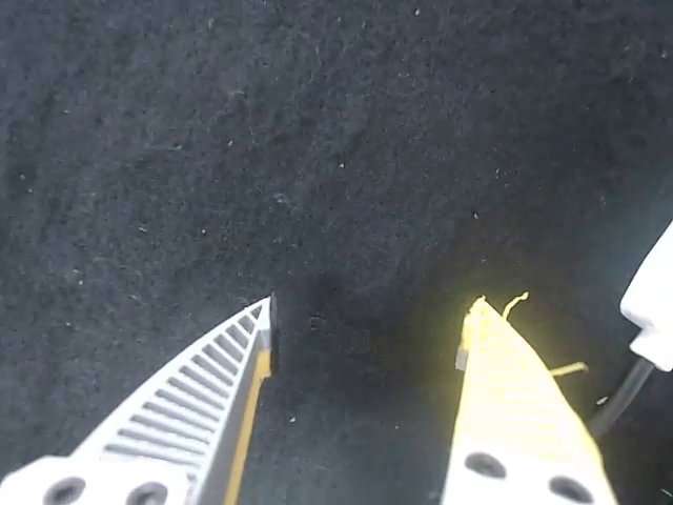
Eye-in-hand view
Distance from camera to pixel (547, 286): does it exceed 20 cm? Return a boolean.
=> false
